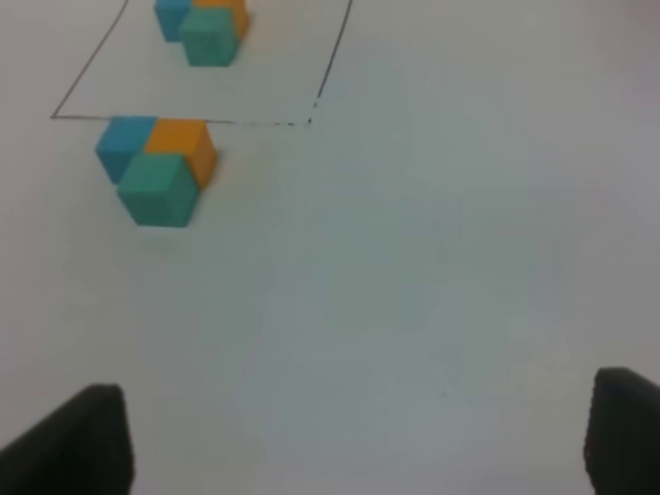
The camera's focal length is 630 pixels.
Once the photo is flipped left to right, which side of the frame holds the teal-green cube located at (159, 191), right or left?

Right.

Compared with the right side of the image, does the left side show less or more of the matte orange cube located at (182, 136)?

More.

Once the photo is flipped top to bottom, which side of the frame holds the teal-green cube located at (159, 191), right or left?

Left.

If the robot kept only the left half of the image, would the matte orange cube located at (182, 136) still be visible?

Yes.

